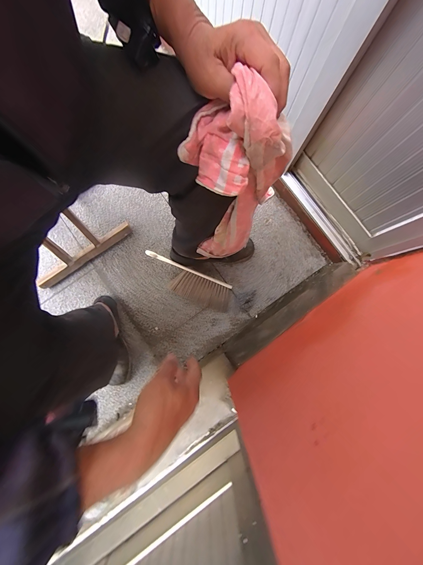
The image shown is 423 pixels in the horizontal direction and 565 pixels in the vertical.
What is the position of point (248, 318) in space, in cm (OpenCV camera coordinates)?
(11.5, 11.1, 73.9)

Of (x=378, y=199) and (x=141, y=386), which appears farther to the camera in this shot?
(x=141, y=386)

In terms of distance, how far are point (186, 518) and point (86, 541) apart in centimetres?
27.0

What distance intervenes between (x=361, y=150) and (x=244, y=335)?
0.526 m

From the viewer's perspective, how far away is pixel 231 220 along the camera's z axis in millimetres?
436

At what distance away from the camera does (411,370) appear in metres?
0.488

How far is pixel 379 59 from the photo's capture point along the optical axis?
432 mm

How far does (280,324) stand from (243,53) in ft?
1.800

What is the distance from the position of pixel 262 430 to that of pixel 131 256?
1.937 ft

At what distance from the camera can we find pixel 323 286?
67.3 centimetres

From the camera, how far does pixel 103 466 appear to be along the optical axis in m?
0.215

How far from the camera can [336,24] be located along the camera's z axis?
37.7 centimetres

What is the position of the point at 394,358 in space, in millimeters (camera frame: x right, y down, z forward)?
(391, 163, 507)

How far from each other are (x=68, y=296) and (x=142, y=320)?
0.790 ft

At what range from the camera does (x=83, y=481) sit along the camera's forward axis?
0.202 meters

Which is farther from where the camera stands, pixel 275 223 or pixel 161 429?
pixel 275 223

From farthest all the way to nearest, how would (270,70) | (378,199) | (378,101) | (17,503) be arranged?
(378,199) > (378,101) > (270,70) > (17,503)

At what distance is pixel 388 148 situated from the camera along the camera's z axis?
19.71 inches

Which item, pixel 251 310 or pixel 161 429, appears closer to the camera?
pixel 161 429

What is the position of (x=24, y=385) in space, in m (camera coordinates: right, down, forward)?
(-0.243, 0.133, 0.309)

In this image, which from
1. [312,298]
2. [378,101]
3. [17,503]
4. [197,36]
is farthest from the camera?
[312,298]

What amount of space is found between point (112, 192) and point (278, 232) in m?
0.552

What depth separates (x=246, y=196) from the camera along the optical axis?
384 mm
